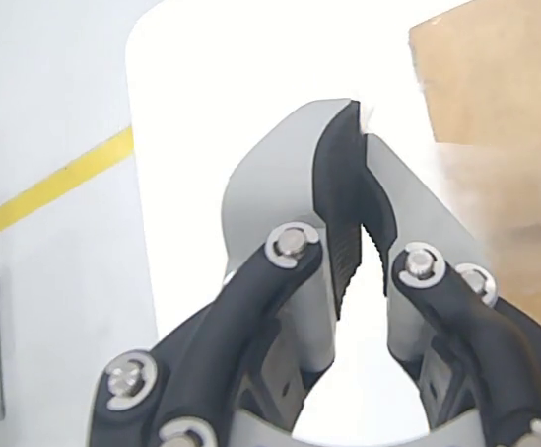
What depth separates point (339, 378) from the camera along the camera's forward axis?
42.7cm

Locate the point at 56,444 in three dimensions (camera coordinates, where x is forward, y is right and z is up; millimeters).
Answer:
(1662, -640, -662)

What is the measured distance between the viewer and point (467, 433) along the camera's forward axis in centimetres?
6.4

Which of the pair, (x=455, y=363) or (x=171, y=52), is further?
(x=171, y=52)

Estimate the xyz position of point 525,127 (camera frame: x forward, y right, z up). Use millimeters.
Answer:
(192, 114, 41)

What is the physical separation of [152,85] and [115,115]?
3.736ft

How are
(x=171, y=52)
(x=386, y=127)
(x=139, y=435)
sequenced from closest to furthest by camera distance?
(x=139, y=435), (x=386, y=127), (x=171, y=52)

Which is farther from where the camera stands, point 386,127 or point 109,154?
point 109,154

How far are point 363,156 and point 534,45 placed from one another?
0.440 feet

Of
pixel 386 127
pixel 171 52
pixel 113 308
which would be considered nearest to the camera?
pixel 386 127

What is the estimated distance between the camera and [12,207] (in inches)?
77.59

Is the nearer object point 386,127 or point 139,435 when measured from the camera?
point 139,435

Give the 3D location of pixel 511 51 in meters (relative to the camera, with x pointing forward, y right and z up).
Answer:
(0.196, 0.112, 0.079)

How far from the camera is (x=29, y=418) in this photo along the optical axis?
69.23 inches

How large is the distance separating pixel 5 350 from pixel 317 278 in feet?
6.775

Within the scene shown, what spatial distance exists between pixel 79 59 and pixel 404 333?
6.526 ft

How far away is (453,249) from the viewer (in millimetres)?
94

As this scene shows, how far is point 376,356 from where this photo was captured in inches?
16.00

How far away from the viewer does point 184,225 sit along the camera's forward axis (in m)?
0.548

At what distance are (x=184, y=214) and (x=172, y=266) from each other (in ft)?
0.188

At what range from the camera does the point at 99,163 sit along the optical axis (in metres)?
1.686

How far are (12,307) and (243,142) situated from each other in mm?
1680

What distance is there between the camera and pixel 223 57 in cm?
53.5
